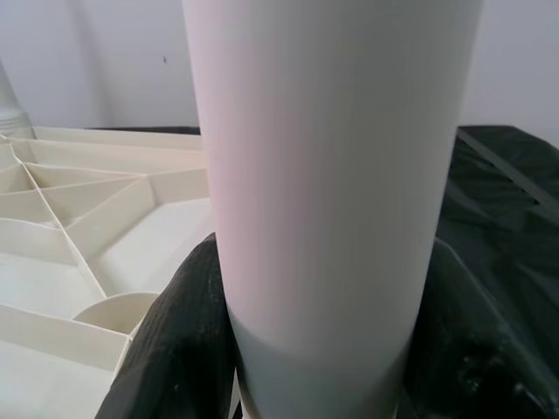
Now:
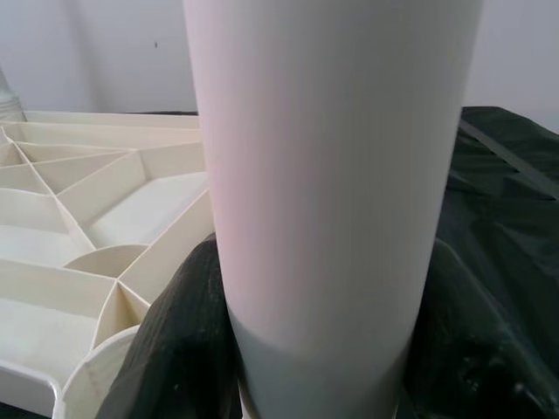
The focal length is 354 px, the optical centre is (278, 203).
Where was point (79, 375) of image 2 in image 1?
out of view
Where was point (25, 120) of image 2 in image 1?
[35, 137]
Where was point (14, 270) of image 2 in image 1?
[22, 320]
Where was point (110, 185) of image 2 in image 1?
[119, 214]
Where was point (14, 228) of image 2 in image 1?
[22, 261]
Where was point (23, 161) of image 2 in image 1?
[31, 187]
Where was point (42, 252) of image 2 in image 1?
[50, 292]
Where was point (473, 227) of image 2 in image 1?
[495, 267]
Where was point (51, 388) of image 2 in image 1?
out of view
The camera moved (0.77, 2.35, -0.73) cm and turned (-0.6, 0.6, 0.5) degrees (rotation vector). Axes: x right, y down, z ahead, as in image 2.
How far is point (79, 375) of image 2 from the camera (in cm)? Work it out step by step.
In image 1: out of view, so can't triangulate
Depth ≈ 11.6 cm
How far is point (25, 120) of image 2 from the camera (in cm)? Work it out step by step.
In image 1: (35, 137)
Lens distortion: small
With the camera's turn undone = (35, 137) rotated by (0.6, -0.6, -0.5) degrees = (28, 135)
Shift in y = 135 − 120 = 15 px
Pixels from centre = 135 − 203 = -68 px
Depth = (focal length × move down − pixels from centre × move ahead) / shift = (354 × 2.35 − (-68) × (-0.73)) / 15 = (831.9 − 49.64) / 15 = 782.26 / 15 = 52.2 cm
